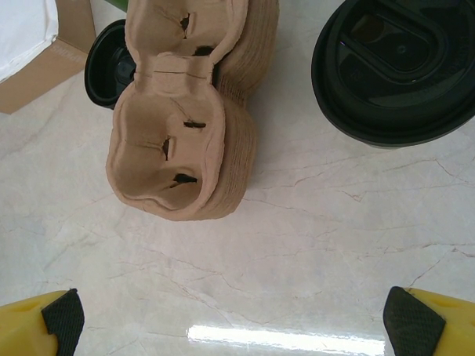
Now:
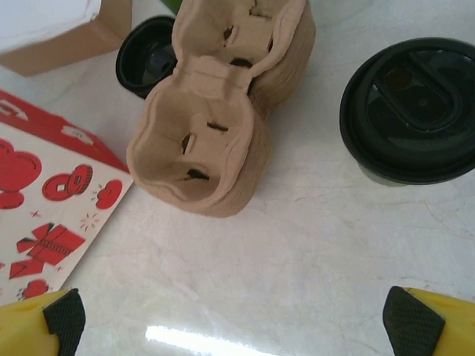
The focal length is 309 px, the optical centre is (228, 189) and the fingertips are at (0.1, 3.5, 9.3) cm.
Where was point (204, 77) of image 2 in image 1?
[165, 75]
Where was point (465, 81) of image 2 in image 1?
[445, 12]
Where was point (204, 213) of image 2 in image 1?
[196, 219]
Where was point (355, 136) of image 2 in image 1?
[334, 103]
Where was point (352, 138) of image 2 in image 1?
[331, 107]
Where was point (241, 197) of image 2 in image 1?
[232, 194]
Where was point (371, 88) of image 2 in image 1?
[338, 46]
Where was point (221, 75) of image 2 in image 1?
[181, 70]
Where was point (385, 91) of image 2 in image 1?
[355, 46]
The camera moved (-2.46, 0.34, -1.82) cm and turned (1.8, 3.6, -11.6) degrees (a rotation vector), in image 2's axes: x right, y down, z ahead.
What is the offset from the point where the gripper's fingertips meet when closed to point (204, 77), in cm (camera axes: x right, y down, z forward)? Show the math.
In image 1: (165, 75)
Lens distortion: small
With the camera's turn undone = (165, 75) rotated by (-1.8, -3.6, 11.6) degrees = (169, 72)
Disparity in x = 169 - 204 = -35 px
Pixels from centre = 169 - 228 = -59 px
Depth = (focal length * move right - pixels from centre * move ahead) / disparity = (309 * (-2.46) - (-59) * (-1.82)) / (-35) = (-760.14 - 107.38) / (-35) = -867.52 / (-35) = 24.8 cm
Right of the camera = (x - centre x) * depth / focal length = (204 - 228) * 24.8 / 309 = -1.9 cm
Down from the camera = (y - centre y) * depth / focal length = (77 - 189) * 24.8 / 309 = -9.0 cm
Offset = (right, down, depth) - fingertips = (-1.9, -9.0, 24.8) - (0.1, 3.5, 9.3) = (-2.0, -12.5, 15.5) cm
Would closing now pinch that exact spot? no
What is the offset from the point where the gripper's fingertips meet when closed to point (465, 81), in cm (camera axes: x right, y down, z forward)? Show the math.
In image 1: (445, 12)
Lens distortion: small
With the camera's turn undone = (445, 12) rotated by (-1.8, -3.6, 11.6) degrees = (442, 74)
Disparity in x = 442 - 465 = -23 px
Pixels from centre = 442 - 228 = 214 px
Depth = (focal length * move right - pixels from centre * move ahead) / disparity = (309 * (-2.46) - 214 * (-1.82)) / (-23) = (-760.14 - (-389.48)) / (-23) = -370.66 / (-23) = 16.1 cm
Right of the camera ~ 12.5 cm
Down from the camera ~ -5.7 cm
Offset = (right, down, depth) - fingertips = (12.5, -5.7, 16.1) - (0.1, 3.5, 9.3) = (12.4, -9.2, 6.8) cm
Would closing now pinch that exact spot? no
